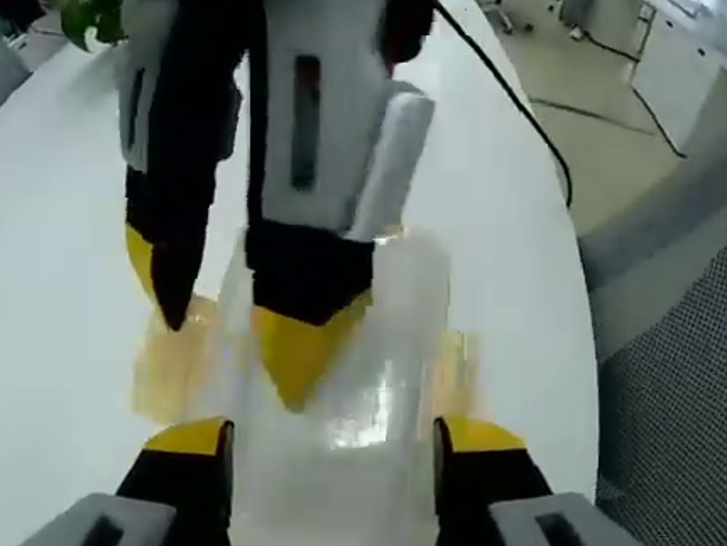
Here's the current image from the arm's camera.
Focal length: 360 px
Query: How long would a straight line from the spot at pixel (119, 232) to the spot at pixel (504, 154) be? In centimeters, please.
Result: 37.3 cm
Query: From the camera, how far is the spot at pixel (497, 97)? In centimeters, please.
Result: 37.2 cm
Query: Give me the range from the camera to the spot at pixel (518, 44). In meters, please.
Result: 2.159 m
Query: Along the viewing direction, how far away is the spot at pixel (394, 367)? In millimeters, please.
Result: 214 mm
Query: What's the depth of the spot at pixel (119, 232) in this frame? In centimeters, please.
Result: 27.0 cm
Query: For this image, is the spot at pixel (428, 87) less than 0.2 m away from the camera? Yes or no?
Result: no
